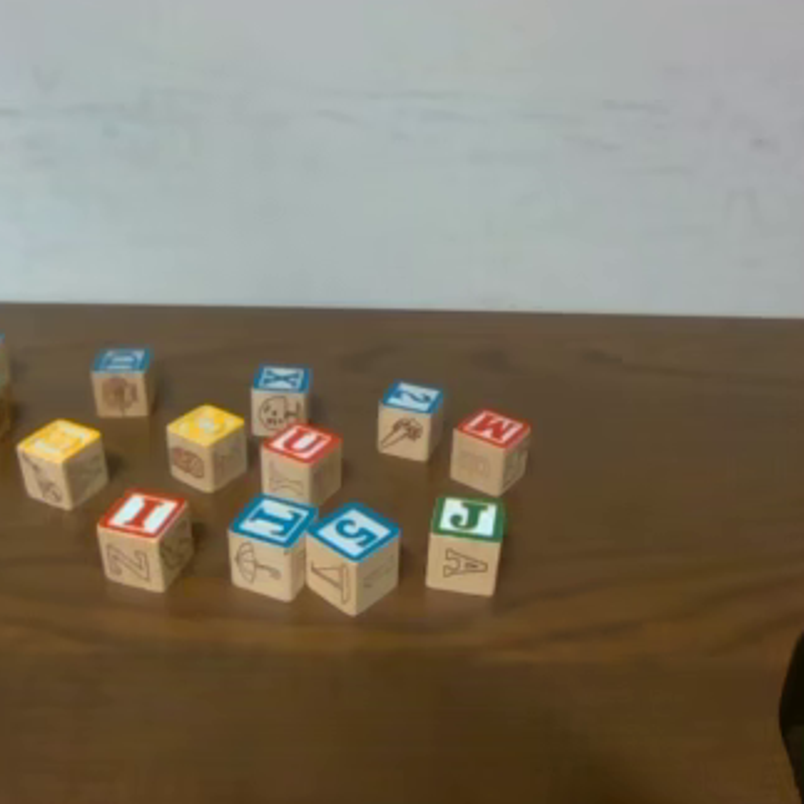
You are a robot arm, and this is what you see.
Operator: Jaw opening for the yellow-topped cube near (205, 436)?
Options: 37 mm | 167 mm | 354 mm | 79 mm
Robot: 37 mm
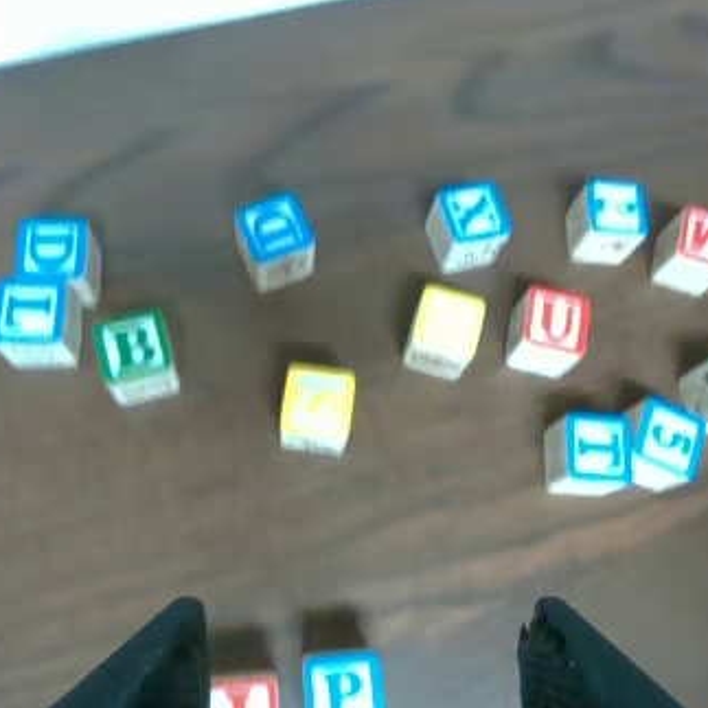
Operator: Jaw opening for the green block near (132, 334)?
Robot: 31 mm
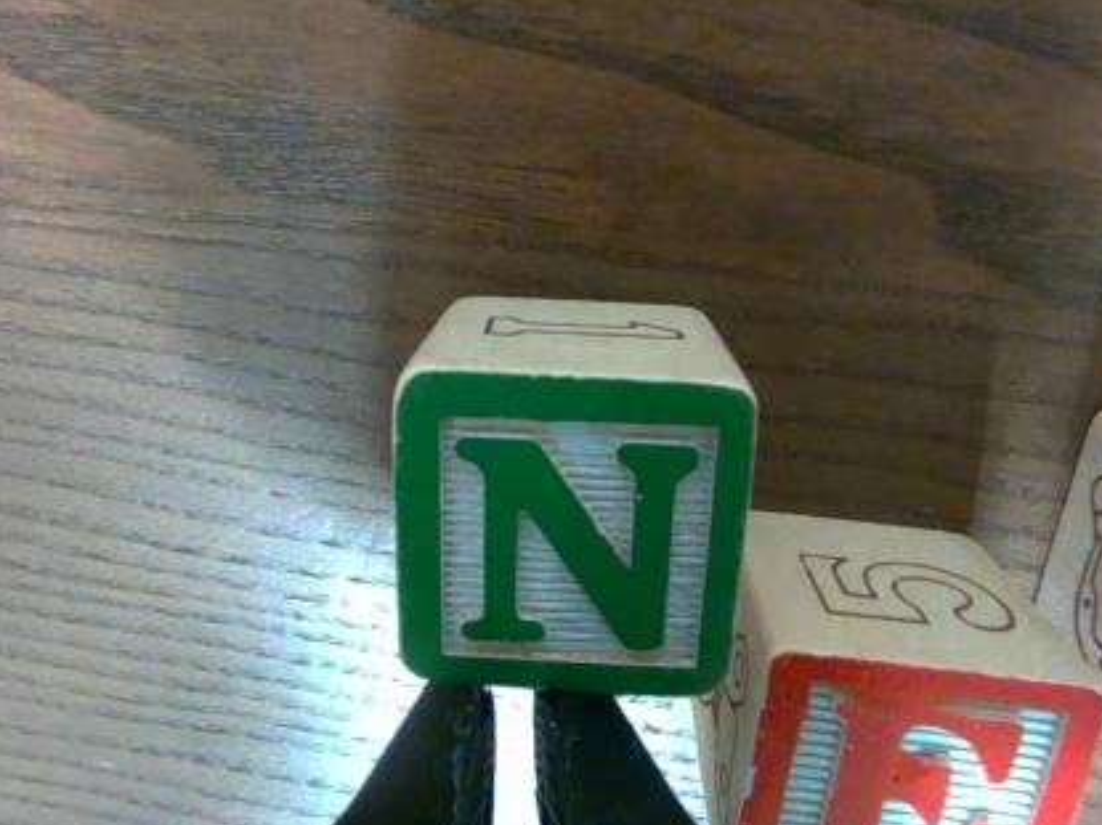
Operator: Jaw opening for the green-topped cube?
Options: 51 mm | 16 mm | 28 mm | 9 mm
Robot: 28 mm
